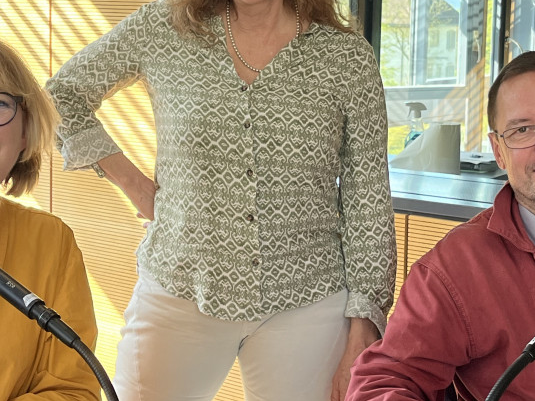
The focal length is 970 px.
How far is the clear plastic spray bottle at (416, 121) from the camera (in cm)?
350.4
